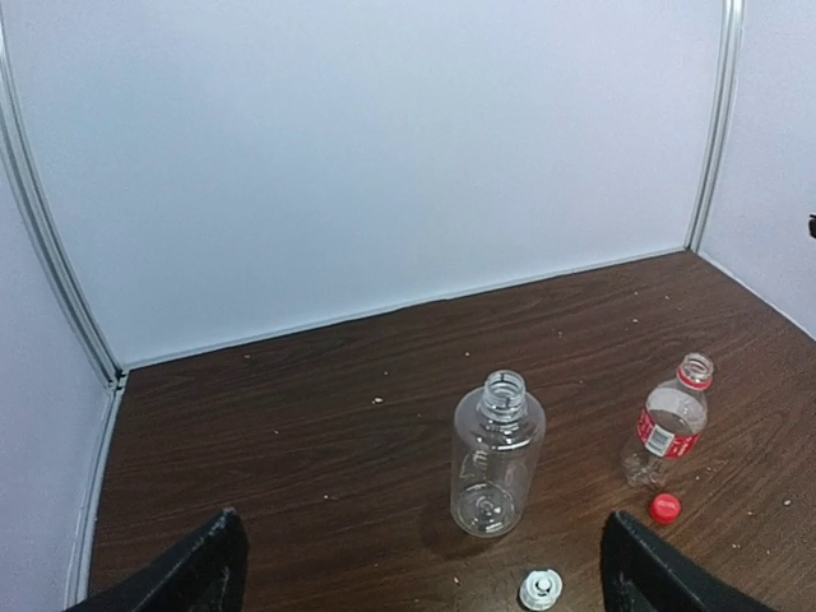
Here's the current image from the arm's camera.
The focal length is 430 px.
Prompt: If a person has spotted the red cap @ (664,510), is looking leftward in the picture the right advice for finding the labelled bottle @ (500,421)?
[1] yes
[2] no
Response: [1] yes

Prompt: Which of the white cap @ (539,592) or the red cap @ (664,510) would a right-to-left scan of the image pass over first?
[1] the red cap
[2] the white cap
Response: [1] the red cap

Prompt: If objects were handed over in order from the top of the image to the bottom, which of the white cap @ (539,592) or the labelled bottle @ (500,421) would be handed over first?
[1] the labelled bottle
[2] the white cap
Response: [1] the labelled bottle

Prompt: Ignoring the half of the frame that the white cap @ (539,592) is in, which half remains to look at, left or right?
[1] left
[2] right
Response: [1] left

